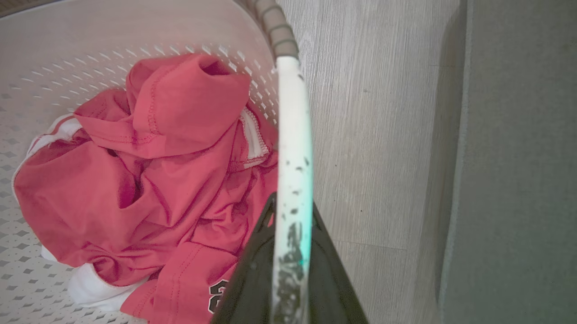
Operator: is the surface at (212, 89) further away than 5 centimetres from cam
Robot: yes
Operator: camera to the surface at (191, 38) distance pls
[cm]
Robot: ~13.3 centimetres
Operator: How far does the surface at (222, 60) lie from the point of view of this shot, in cm?
Robot: ~14.2 centimetres
Operator: Can you measure the surface at (107, 116) to the surface at (540, 198), in cm?
Robot: ~32.7 centimetres
Operator: Tell which is farther away: the surface at (249, 74) or the surface at (107, 116).
Robot: the surface at (107, 116)
